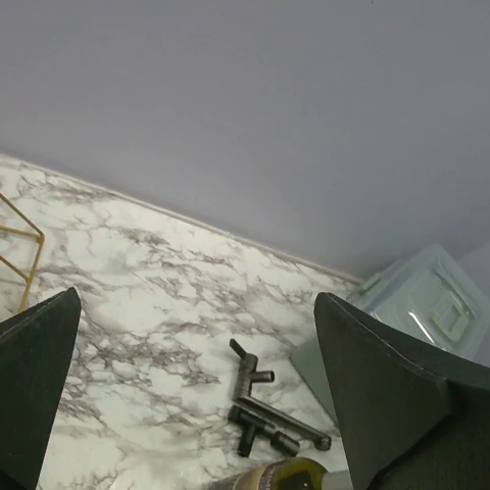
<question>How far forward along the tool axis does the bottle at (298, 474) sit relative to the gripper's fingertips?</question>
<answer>0.9 centimetres.</answer>
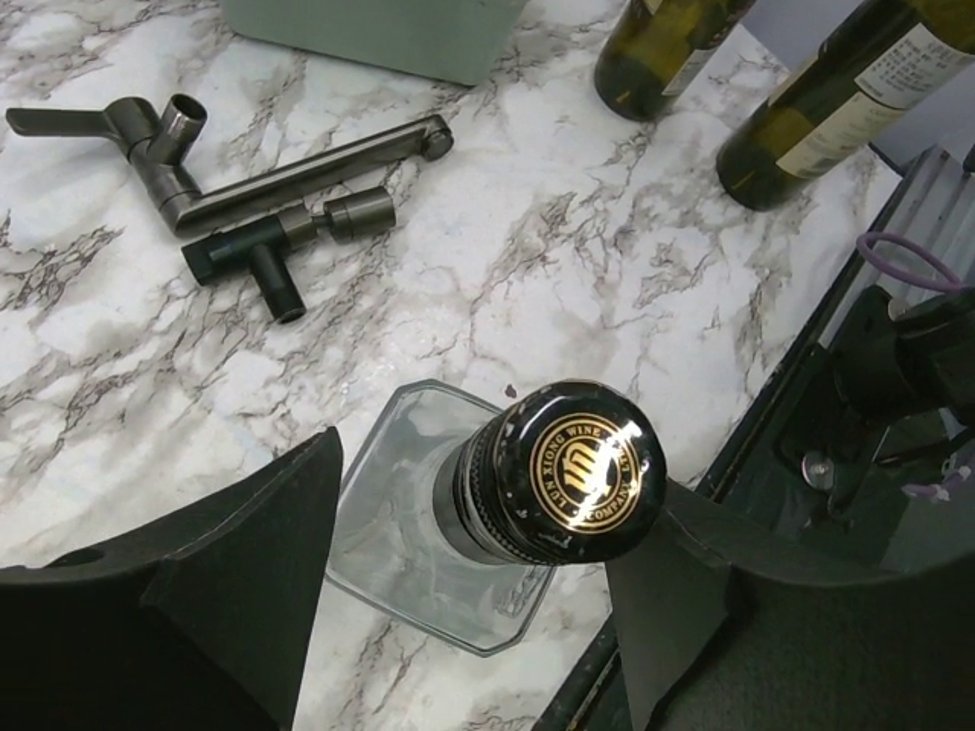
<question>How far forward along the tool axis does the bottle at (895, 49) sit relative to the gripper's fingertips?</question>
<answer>29.9 centimetres.</answer>
